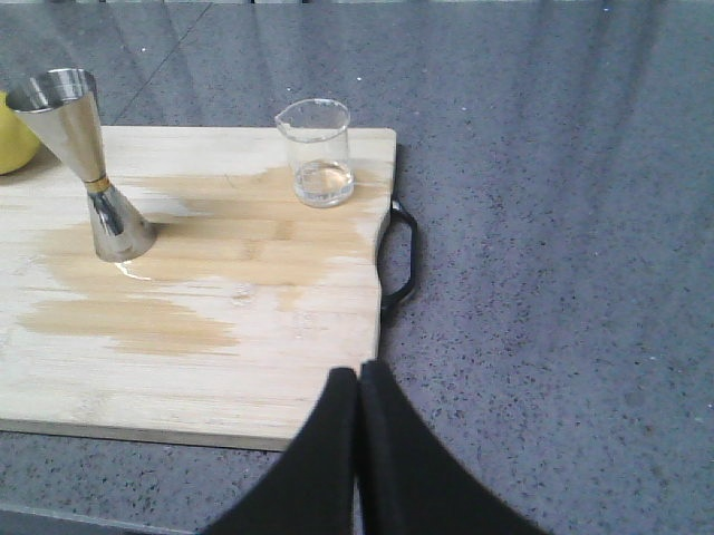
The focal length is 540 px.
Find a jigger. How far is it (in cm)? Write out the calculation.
Position in the image: (56, 100)
Opposite edges: (40, 75), (146, 250)
Span in the image = sqrt((146 - 40)^2 + (250 - 75)^2) = 205 px
Physical span ≈ 12.0 cm
Distance = focal length * physical span / span in the image = 540 * 12.0 / 205 = 31.6 cm
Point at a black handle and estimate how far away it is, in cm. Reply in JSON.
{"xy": [397, 211], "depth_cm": 39.4}
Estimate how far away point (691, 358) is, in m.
0.307
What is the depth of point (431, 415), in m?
0.292
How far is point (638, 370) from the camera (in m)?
0.303
